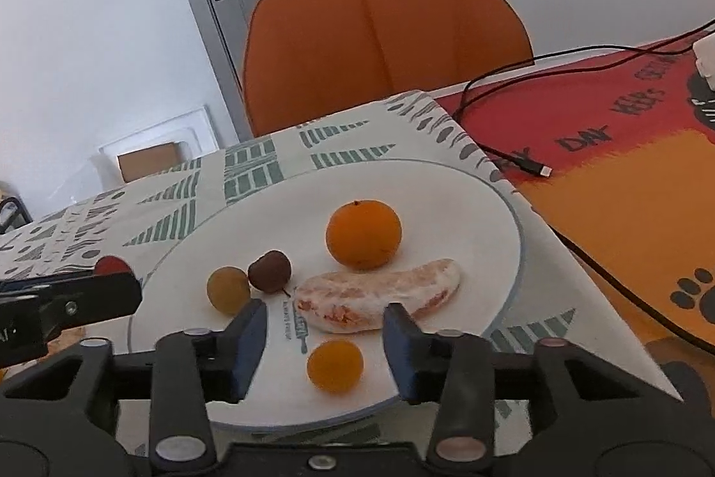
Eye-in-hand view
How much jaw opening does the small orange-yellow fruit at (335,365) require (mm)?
around 25 millimeters
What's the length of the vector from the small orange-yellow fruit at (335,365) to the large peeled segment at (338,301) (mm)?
around 41 millimeters
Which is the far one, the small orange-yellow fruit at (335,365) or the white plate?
the white plate
